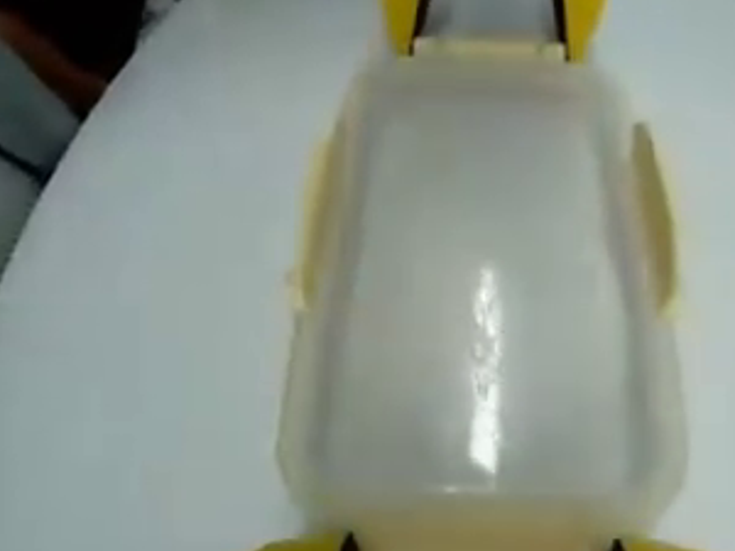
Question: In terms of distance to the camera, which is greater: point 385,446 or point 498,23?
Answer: point 498,23

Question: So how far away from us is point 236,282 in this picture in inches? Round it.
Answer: 7 in

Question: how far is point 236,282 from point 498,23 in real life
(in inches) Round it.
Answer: 8 in

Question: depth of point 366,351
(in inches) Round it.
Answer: 6 in

